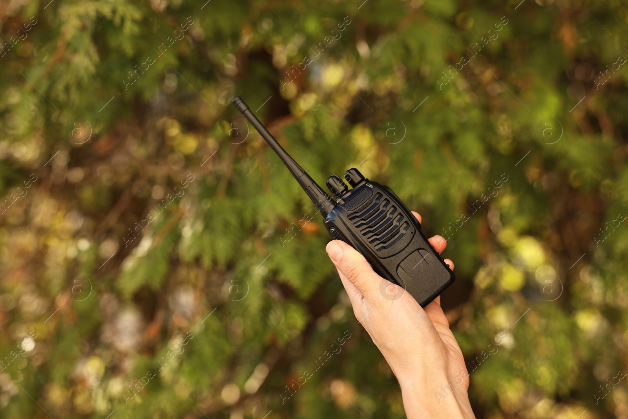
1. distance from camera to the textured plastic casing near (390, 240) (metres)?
Around 0.512 m.
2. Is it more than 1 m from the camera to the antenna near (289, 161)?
No.
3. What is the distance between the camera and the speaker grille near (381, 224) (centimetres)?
Depth: 51.2 cm.
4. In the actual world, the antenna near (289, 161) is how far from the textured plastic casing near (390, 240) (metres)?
Approximately 0.108 m.
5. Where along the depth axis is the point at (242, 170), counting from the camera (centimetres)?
The camera is 67.7 cm from the point at (242, 170).
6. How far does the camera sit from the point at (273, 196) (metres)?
Approximately 0.633 m.
